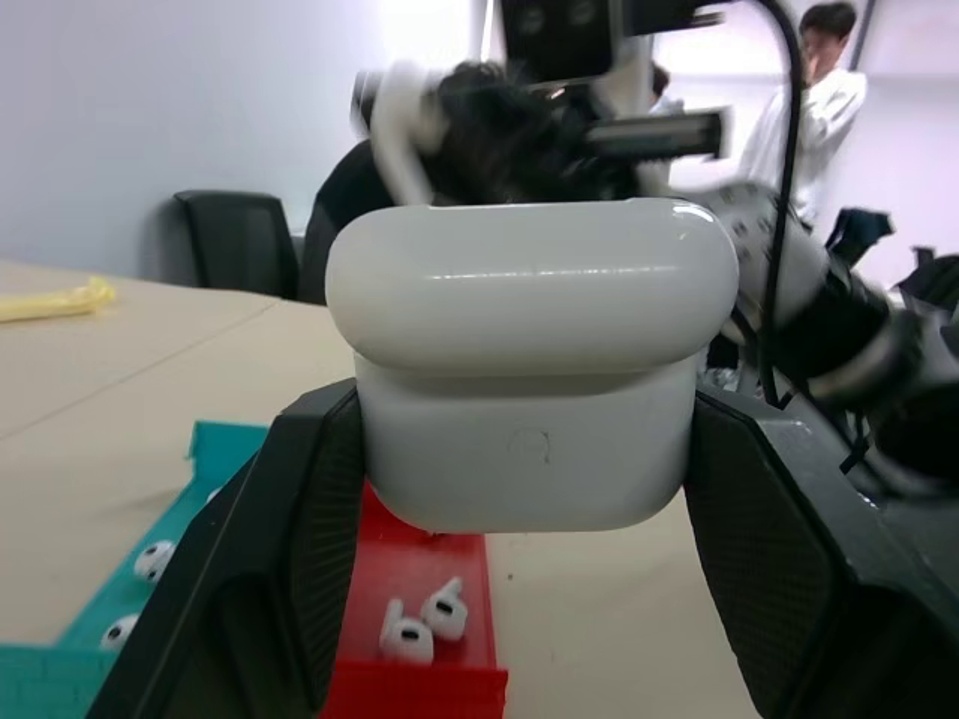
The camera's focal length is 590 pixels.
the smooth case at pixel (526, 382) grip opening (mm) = 49
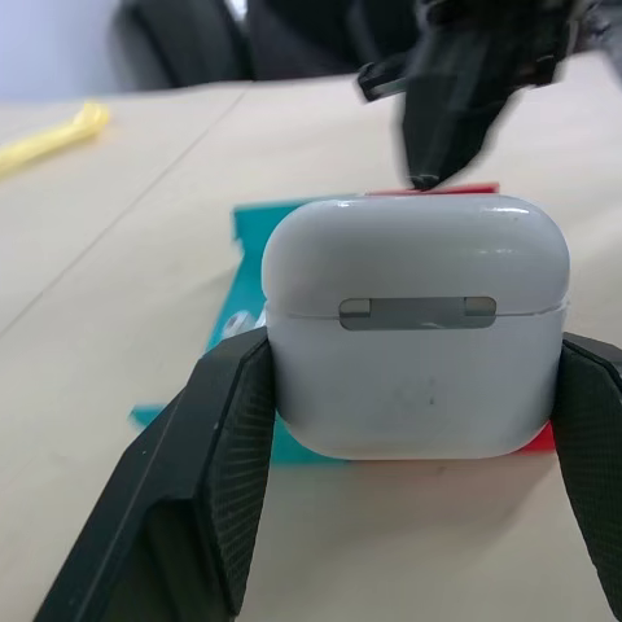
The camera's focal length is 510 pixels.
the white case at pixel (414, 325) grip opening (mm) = 51
